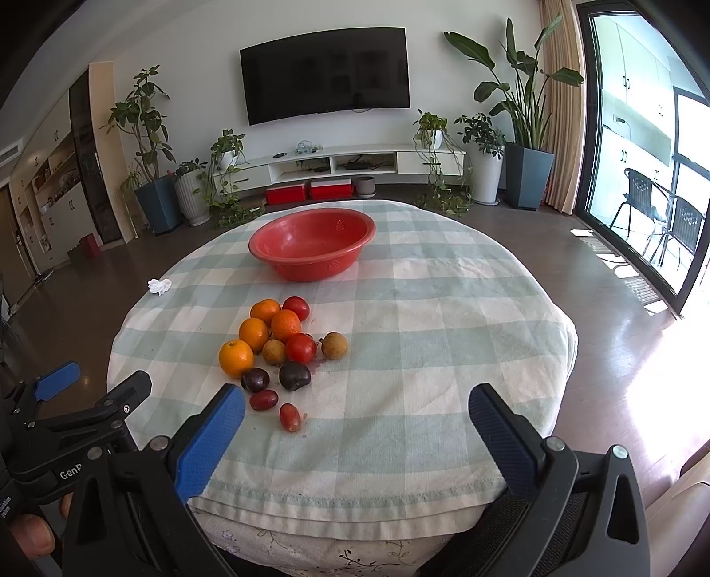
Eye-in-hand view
> Please determine whether the surface at (435, 401) is closer to the camera than the surface at (528, 318). Format: JSON
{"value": true}
> Work out how far the surface at (414, 197) is from the camera's viewpoint. In metres, please. Format: JSON
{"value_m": 2.030}
> What depth would a depth sensor at the camera report for the surface at (241, 114)? In metres, please. Format: JSON
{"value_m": 1.763}
> Where along the depth axis is the surface at (540, 343), counting from the camera? In metres, please. Format: JSON
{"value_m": 0.266}
> How much more distant from the viewpoint is the surface at (417, 113) than the surface at (301, 312)? In metres, please. Format: JSON
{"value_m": 1.478}
